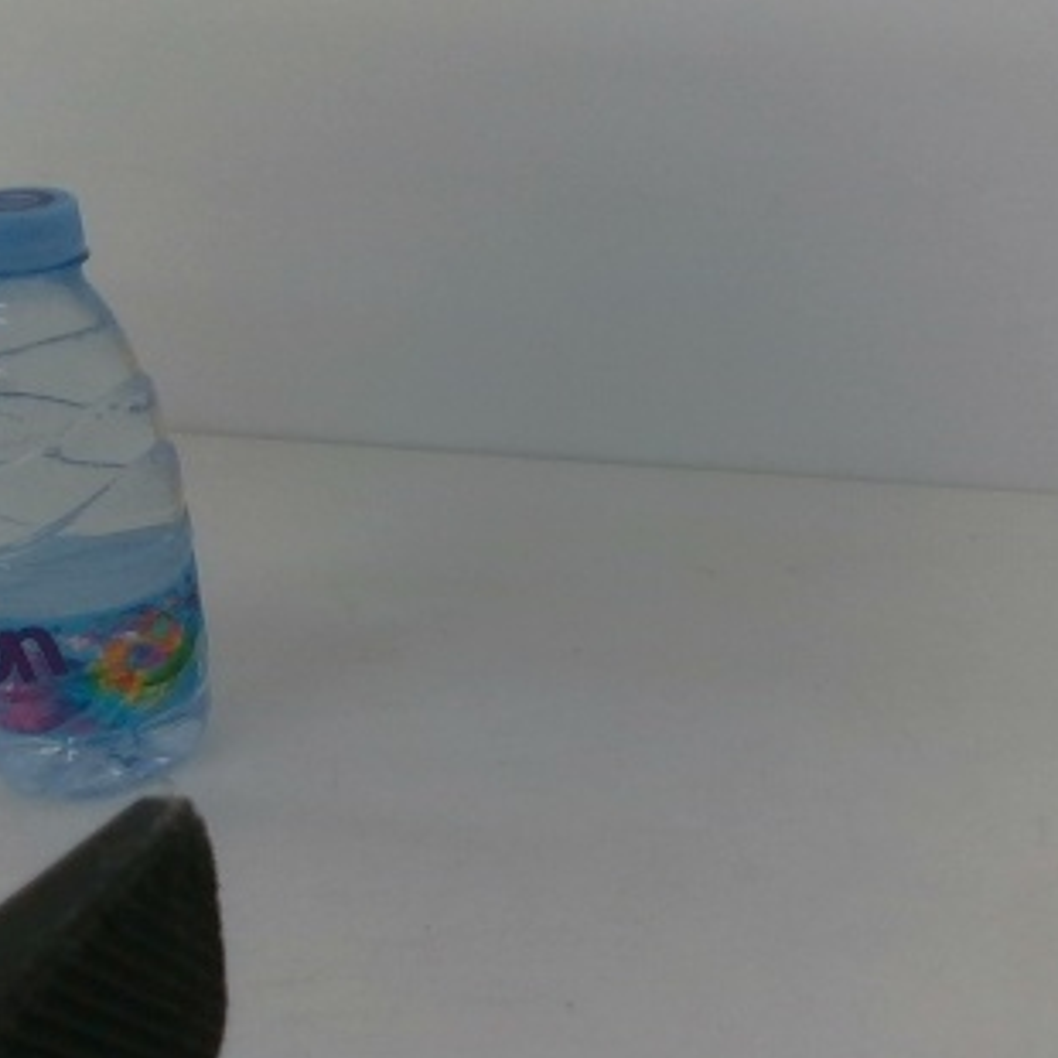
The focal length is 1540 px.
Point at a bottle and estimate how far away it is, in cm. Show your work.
Pixel: (52, 455)
Endpoints: (3, 192), (108, 790)
Size in the image = √((108 - 3)² + (790 - 192)²) = 607 px
Real size ≈ 16.6 cm
Depth = focal length × real size / size in the image = 1540 × 16.6 / 607 = 42.1 cm
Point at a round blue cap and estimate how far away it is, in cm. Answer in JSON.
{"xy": [15, 226], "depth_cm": 38.2}
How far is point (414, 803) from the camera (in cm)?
44.1
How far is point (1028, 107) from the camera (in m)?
0.577
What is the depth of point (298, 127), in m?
0.619
